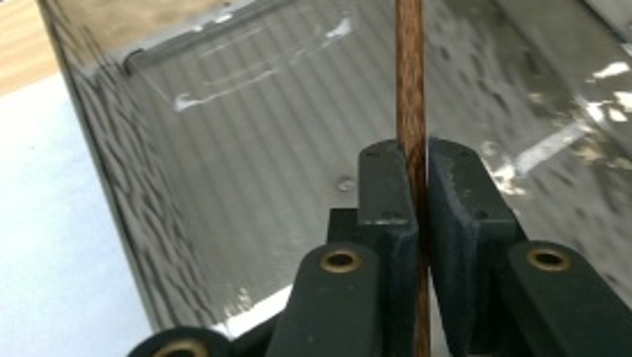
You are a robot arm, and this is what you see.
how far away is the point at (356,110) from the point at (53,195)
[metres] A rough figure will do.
0.15
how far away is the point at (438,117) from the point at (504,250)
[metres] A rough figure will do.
0.18
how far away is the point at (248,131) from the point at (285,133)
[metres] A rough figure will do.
0.02
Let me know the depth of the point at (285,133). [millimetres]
253
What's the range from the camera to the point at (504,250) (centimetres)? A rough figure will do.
7
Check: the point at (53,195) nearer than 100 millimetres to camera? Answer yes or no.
No
